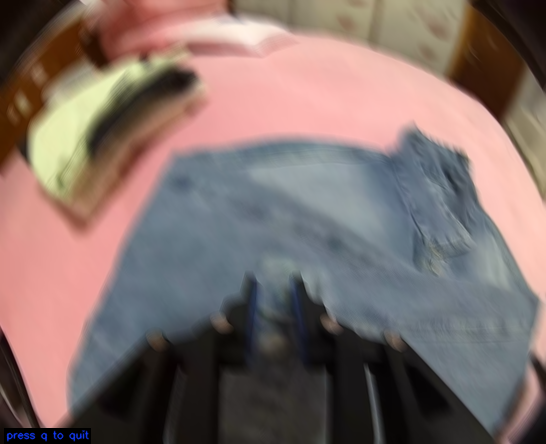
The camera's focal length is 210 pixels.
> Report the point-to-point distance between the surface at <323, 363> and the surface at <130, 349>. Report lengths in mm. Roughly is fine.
148
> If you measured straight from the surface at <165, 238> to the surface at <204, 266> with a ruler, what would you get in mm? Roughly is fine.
48
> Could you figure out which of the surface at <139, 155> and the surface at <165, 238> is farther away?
surface at <139, 155>
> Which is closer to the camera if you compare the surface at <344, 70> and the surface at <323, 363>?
surface at <323, 363>
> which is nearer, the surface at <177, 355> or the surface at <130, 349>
surface at <177, 355>
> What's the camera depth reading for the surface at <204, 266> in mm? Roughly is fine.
149
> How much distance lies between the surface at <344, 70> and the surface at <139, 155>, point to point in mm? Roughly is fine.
393
